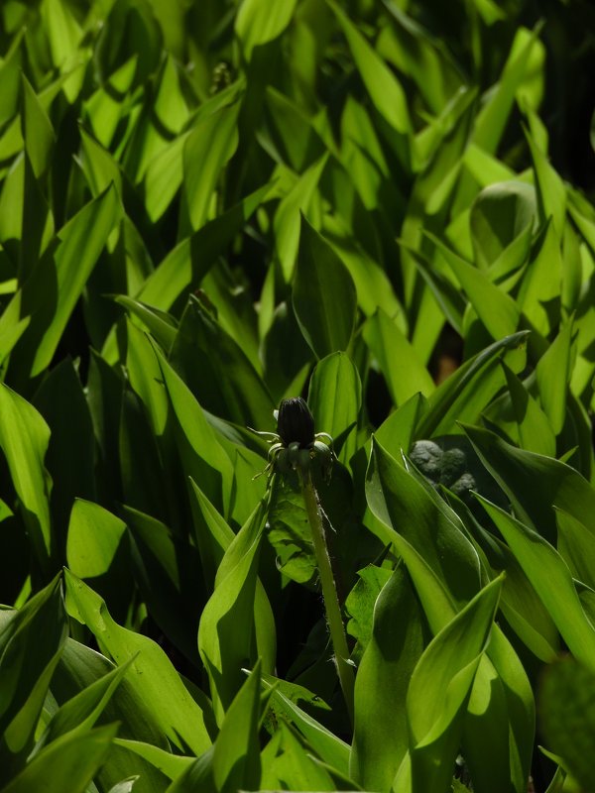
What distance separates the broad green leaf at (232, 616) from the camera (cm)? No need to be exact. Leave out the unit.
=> 62
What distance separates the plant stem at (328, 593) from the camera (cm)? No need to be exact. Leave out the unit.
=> 60
